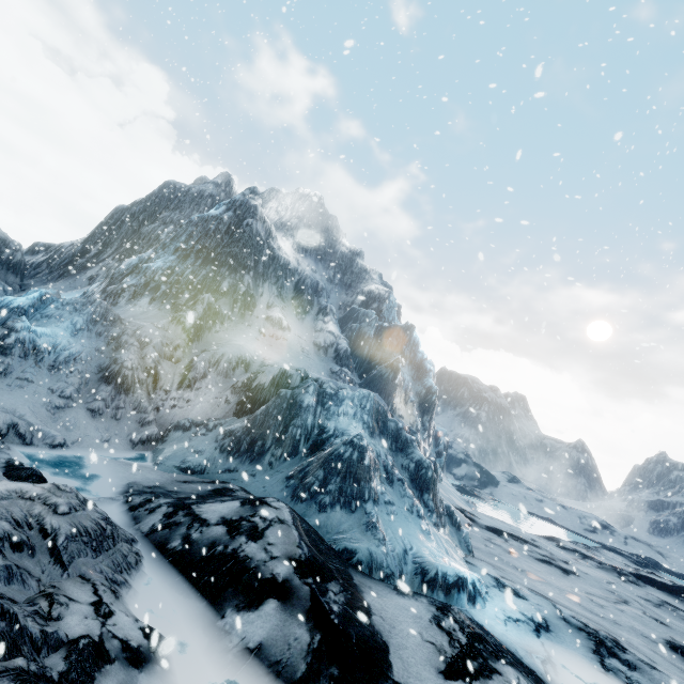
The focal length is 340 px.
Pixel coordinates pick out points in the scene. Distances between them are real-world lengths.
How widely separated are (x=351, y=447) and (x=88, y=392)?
32.2ft

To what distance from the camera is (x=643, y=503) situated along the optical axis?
7300cm

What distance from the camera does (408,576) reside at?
9.57 metres

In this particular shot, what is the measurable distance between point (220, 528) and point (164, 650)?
2.64m

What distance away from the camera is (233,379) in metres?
17.5

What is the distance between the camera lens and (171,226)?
115ft

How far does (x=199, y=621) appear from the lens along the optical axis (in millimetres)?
5652

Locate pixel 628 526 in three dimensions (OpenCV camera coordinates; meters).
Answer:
(56.37, 36.22, 67.19)

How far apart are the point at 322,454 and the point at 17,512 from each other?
8.64m

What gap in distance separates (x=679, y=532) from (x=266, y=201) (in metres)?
88.8

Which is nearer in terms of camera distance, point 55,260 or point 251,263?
point 251,263

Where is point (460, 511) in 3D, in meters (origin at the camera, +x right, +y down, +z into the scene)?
(7.51, 10.77, 21.73)

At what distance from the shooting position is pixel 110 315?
14711 mm

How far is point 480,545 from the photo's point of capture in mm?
16859

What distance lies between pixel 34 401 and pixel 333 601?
11.1 m

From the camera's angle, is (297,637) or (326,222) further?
(326,222)

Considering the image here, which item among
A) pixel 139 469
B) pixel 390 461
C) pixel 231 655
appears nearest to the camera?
pixel 231 655

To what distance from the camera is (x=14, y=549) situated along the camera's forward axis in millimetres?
4914

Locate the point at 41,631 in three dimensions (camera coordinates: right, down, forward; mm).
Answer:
(-3239, 3112, 3682)

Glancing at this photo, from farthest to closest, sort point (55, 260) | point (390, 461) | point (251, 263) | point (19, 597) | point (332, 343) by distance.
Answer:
point (55, 260) > point (332, 343) > point (251, 263) > point (390, 461) > point (19, 597)

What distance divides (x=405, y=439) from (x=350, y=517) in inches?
242

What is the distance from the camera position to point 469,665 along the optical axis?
622 cm

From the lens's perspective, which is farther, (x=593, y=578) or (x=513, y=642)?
(x=593, y=578)
